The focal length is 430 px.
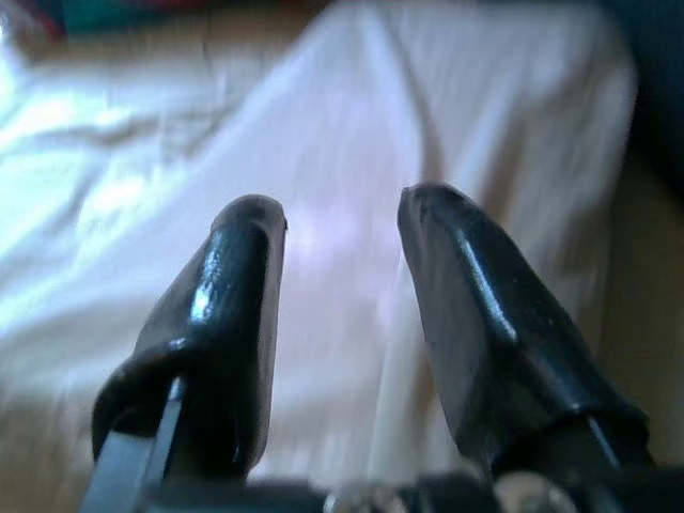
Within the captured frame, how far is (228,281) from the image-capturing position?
0.063 meters

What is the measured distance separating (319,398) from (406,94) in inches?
9.90

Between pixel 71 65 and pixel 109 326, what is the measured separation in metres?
0.615

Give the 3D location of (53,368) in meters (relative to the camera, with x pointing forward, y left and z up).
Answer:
(0.228, 0.154, -0.062)

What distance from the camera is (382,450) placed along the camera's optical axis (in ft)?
0.552

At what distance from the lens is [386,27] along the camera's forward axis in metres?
0.427

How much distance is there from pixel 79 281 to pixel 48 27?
2.409ft

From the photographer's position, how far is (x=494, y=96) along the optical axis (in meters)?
0.320

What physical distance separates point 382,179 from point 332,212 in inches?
1.60

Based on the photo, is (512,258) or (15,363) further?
(15,363)

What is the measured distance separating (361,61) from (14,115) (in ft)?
1.633

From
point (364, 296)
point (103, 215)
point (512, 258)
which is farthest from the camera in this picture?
point (103, 215)

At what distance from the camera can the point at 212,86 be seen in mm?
577

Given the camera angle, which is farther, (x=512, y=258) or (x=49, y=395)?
(x=49, y=395)

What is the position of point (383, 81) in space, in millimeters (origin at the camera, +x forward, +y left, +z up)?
(362, -36, 145)

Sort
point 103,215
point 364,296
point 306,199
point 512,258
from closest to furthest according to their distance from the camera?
point 512,258 < point 364,296 < point 306,199 < point 103,215

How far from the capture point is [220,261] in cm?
6.6

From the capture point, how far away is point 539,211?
248mm

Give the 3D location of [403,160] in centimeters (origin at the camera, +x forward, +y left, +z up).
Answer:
(28.8, -4.2, 6.2)

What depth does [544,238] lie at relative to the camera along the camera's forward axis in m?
0.237

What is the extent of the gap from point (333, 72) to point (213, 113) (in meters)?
0.217

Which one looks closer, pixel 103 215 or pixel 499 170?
pixel 499 170

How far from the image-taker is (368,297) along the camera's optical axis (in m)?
0.218
